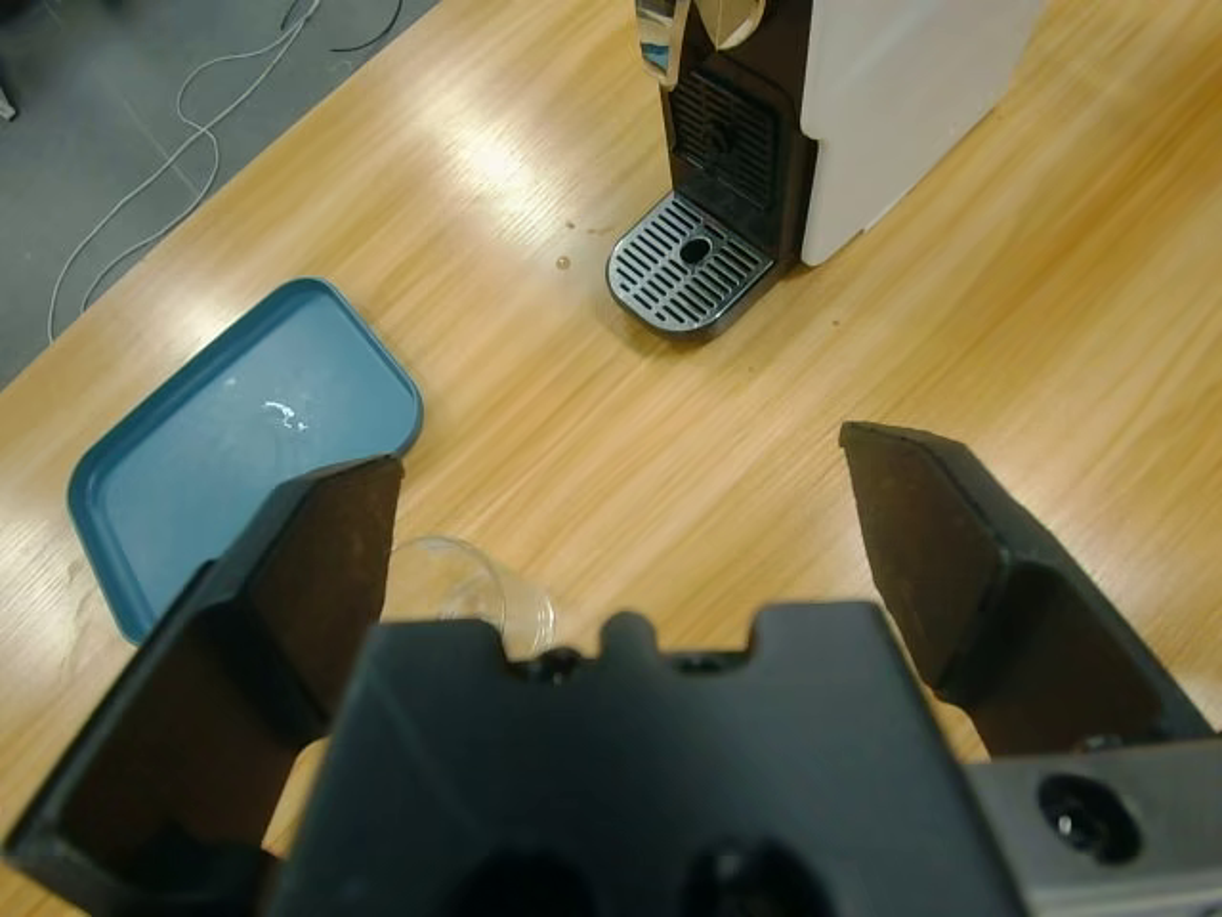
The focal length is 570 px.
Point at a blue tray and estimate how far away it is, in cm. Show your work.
Pixel: (294, 392)
Edges: (86, 551), (378, 343)
Span in the image = √((378 - 86)² + (551 - 343)²) = 359 px
Real span ≈ 24.3 cm
Distance from the camera = focal length × real span / span in the image = 570 × 24.3 / 359 = 38.6 cm
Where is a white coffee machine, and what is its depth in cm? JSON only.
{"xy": [808, 109], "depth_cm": 23.2}
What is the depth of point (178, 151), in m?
1.658
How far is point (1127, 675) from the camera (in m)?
0.061
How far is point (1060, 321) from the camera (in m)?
0.310
